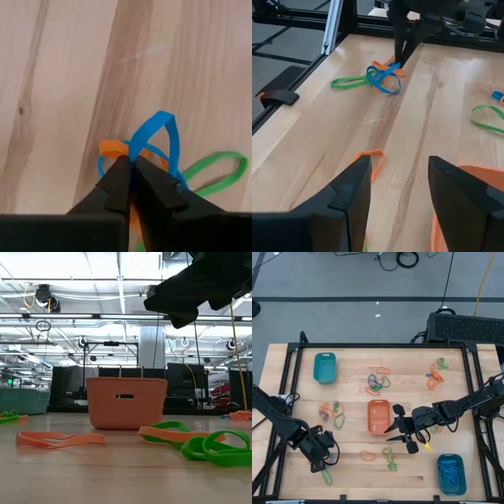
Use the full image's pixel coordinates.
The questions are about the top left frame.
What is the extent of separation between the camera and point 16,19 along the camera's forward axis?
0.131 meters

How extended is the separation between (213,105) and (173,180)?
0.121m

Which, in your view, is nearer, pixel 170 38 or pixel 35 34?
pixel 35 34

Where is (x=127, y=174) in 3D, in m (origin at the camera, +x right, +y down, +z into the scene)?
(0.000, 0.018, 0.082)

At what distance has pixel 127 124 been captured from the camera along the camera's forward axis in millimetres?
158

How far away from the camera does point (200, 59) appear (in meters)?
0.174

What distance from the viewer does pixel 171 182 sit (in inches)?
2.99

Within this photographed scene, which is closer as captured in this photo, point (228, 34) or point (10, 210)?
point (10, 210)

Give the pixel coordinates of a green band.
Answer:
(216, 168)

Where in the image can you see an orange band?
[111, 148]

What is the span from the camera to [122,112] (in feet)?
0.515

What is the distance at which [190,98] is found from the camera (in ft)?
0.570

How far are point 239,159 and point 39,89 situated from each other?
164mm

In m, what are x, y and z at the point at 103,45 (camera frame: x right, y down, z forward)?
(-0.015, -0.053, 0.149)

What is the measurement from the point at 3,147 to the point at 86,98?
0.060 meters

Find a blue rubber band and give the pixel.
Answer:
(156,143)

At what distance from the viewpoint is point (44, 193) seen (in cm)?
14.3

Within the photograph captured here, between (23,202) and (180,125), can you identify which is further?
(180,125)

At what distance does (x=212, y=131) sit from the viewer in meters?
0.182
